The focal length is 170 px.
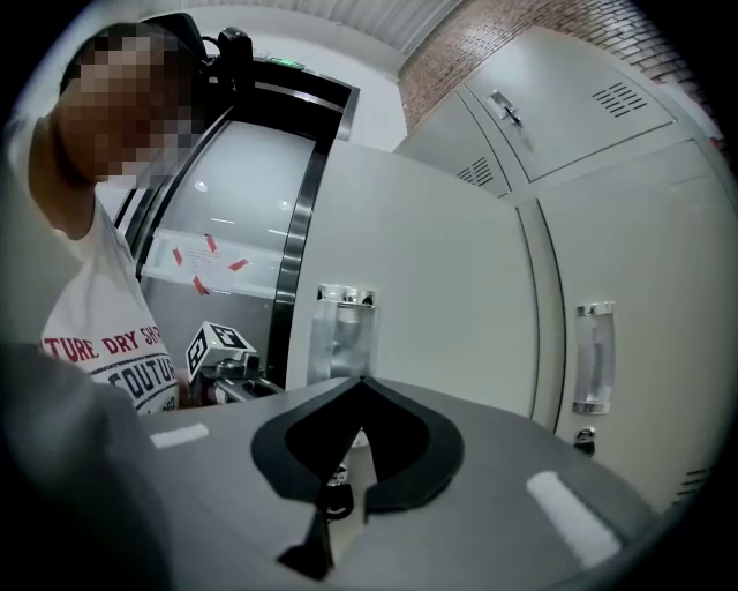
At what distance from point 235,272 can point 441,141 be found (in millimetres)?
917

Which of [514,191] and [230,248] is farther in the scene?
[230,248]

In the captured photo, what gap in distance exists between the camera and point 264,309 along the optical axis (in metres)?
0.733

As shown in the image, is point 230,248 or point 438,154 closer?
point 438,154

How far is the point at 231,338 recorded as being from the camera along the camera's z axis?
20.9 centimetres

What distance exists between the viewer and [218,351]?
0.551 ft

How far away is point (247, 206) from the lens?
2.458ft

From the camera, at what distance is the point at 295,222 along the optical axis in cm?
85.6

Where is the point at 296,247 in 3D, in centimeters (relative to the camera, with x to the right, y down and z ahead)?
(-37.0, -23.3, 84.0)

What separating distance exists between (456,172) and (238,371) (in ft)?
1.658

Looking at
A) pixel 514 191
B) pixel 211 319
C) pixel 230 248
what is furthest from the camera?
pixel 230 248

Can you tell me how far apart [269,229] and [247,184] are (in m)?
0.326

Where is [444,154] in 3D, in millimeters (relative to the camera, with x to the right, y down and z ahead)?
(177, -327, 327)

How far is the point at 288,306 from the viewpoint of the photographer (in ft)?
2.553

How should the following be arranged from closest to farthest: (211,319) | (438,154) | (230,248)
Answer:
(438,154), (211,319), (230,248)

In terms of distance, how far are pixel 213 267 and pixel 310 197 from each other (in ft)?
2.079

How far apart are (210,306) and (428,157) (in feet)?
3.220

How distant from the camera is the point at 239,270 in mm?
698

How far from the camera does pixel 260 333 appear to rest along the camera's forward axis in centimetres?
70.7

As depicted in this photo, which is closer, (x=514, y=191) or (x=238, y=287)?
(x=514, y=191)

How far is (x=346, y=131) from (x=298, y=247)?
81.5 centimetres

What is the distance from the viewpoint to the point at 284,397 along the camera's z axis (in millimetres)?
76

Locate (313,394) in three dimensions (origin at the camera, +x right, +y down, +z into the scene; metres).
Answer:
(-0.030, 0.054, 0.084)
